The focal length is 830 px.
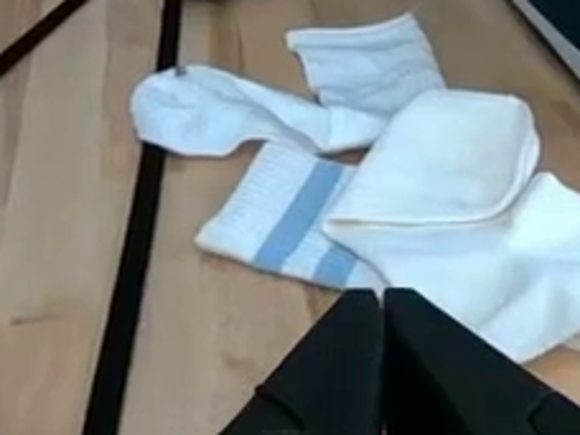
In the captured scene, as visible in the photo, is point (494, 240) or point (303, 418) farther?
point (494, 240)

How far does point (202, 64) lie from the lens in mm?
504

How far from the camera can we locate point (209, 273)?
1.189ft

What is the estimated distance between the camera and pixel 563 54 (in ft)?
1.573

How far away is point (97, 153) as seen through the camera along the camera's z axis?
17.06 inches

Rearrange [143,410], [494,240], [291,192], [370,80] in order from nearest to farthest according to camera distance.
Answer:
[143,410], [494,240], [291,192], [370,80]

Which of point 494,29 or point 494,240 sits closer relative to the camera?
point 494,240

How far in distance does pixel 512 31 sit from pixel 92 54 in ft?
0.884

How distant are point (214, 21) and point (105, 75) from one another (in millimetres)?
92

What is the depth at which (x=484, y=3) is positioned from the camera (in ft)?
1.854

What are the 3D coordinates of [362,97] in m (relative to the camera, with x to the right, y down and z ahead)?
(0.041, -0.067, 0.461)

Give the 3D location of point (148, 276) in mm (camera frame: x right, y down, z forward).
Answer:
(-61, 25, 362)

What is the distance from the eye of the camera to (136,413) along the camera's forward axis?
305mm

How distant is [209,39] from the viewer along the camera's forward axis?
531mm

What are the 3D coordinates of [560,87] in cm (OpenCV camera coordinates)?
(15.9, -7.6, 47.9)

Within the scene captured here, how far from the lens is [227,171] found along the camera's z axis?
419mm

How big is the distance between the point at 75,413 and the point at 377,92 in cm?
24.9

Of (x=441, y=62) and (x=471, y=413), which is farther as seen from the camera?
(x=441, y=62)

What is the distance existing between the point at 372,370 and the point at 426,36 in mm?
475

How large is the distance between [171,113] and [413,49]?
6.18 inches

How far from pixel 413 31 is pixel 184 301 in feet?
0.854

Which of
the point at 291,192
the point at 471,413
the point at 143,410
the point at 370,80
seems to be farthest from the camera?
the point at 370,80

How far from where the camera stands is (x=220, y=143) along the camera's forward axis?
16.93 inches
